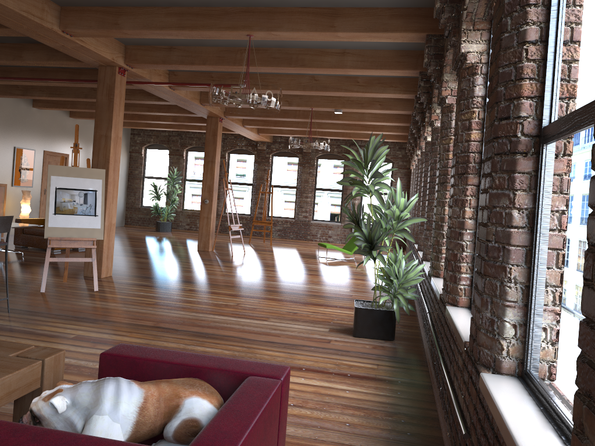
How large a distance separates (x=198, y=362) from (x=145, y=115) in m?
12.3

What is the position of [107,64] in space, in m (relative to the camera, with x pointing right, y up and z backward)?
(-2.72, 1.93, -7.39)

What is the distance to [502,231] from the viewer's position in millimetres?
2204

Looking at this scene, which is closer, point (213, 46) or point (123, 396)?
point (123, 396)

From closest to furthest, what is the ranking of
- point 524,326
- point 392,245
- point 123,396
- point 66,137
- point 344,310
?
point 123,396
point 524,326
point 344,310
point 66,137
point 392,245

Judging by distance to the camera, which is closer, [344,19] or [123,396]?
[123,396]

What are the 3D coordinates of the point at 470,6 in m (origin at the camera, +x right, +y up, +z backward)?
(1.18, 1.31, -3.51)

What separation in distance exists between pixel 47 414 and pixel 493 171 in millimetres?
2026

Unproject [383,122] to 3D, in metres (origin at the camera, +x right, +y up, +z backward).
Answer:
(1.86, 1.66, -11.08)

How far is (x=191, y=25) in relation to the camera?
568 centimetres

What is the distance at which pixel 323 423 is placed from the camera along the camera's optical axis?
10.3 feet

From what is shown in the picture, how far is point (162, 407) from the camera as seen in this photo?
1.94 meters

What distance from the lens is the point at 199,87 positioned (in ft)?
28.8

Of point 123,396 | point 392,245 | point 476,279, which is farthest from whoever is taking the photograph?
point 392,245

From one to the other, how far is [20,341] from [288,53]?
469cm

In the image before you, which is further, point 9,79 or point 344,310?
point 9,79

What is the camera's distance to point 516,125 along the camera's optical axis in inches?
85.6

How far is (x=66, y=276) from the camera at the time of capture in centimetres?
697

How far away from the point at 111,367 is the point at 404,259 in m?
3.80

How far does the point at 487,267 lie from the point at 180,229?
15526mm

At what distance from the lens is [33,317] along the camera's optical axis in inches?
200

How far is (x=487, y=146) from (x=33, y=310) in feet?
16.0

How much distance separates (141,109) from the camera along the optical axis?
12124 mm
